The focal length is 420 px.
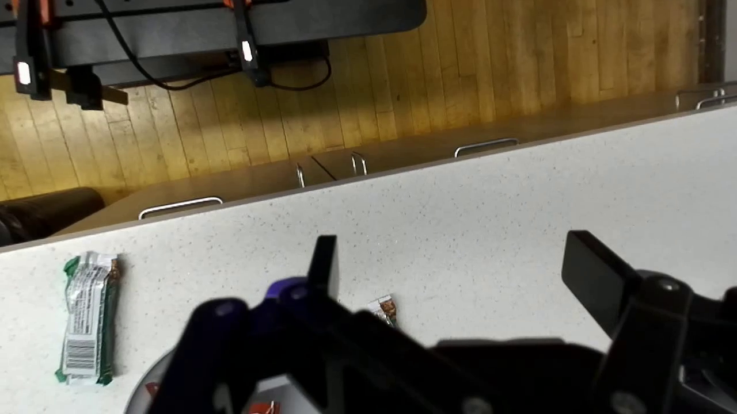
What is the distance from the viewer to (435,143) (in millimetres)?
1050

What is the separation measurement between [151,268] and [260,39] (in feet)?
0.866

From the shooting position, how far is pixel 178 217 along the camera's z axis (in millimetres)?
434

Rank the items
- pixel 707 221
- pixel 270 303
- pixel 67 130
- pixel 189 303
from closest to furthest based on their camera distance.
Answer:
pixel 270 303, pixel 189 303, pixel 707 221, pixel 67 130

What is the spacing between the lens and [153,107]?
1.197 m

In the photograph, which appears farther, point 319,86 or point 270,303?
point 319,86

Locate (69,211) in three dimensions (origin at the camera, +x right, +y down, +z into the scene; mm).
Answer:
(-738, 22, 1024)

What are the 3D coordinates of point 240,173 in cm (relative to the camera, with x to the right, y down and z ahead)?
(-34.4, -7.4, 109.4)

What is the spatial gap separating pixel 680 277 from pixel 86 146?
1.396 metres

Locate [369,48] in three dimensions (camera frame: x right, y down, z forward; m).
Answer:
(-0.009, -0.477, 1.297)

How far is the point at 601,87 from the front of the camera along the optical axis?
151.2 cm

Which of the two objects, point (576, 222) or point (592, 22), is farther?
point (592, 22)

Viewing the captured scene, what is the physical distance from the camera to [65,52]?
1.341ft

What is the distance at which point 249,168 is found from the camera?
1206 millimetres

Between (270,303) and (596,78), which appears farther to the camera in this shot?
(596,78)

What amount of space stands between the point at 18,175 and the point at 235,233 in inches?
43.16

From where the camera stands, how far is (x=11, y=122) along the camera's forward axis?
1129 mm

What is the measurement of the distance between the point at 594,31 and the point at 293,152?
1.118 m

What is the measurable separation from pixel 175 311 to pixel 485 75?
4.067 ft

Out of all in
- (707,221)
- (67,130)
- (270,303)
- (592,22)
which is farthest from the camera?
(592,22)

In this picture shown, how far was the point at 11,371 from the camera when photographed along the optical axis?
0.422 m

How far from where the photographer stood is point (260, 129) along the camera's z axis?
127.2 cm

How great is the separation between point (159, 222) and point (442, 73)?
1126mm
